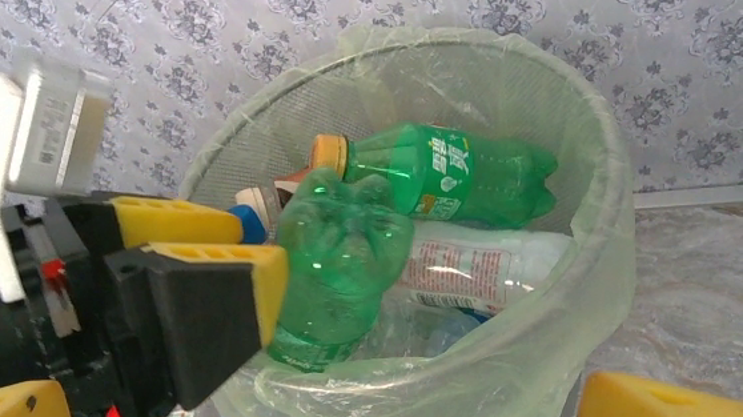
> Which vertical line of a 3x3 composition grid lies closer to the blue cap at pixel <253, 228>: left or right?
left
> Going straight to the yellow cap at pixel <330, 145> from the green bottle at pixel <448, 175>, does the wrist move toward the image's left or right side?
left
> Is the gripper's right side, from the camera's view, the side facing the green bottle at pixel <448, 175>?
yes
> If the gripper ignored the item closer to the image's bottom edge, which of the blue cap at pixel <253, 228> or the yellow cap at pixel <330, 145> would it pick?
the yellow cap
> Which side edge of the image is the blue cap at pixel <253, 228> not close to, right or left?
right
